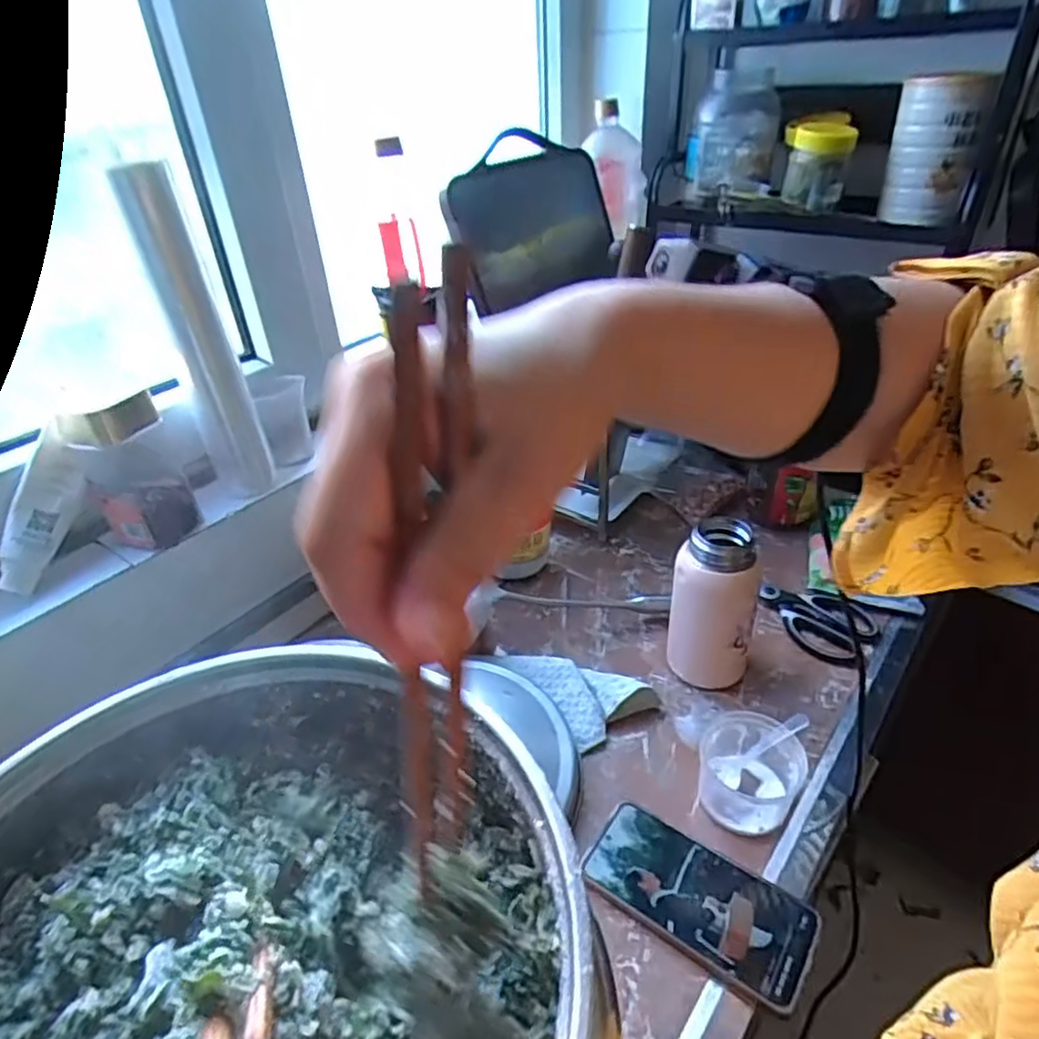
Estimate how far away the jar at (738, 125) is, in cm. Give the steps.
Endpoints: (716, 69), (716, 196)
Real size ≈ 16.7 cm
Apparent size = 196 - 69 = 127 px
Focal length ≈ 660 px
Distance from the camera = focal length * real size / apparent size = 660 * 16.7 / 127 = 86.8 cm
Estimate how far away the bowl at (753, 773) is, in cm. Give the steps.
Endpoints: (753, 711), (753, 837)
Real size ≈ 10.4 cm
Apparent size = 837 - 711 = 126 px
Distance from the camera = focal length * real size / apparent size = 660 * 10.4 / 126 = 54.5 cm
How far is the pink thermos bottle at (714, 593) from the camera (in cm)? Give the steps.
Endpoints: (726, 516), (706, 690)
Real size ≈ 16.9 cm
Apparent size = sqrt((726 - 706)^2 + (690 - 516)^2) = 175 px
Distance from the camera = focal length * real size / apparent size = 660 * 16.9 / 175 = 63.7 cm
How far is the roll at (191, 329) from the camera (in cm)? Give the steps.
Endpoints: (134, 162), (256, 495)
Real size ≈ 32.8 cm
Apparent size = sqrt((256 - 134)^2 + (495 - 162)^2) = 355 px
Distance from the camera = focal length * real size / apparent size = 660 * 32.8 / 355 = 61.0 cm
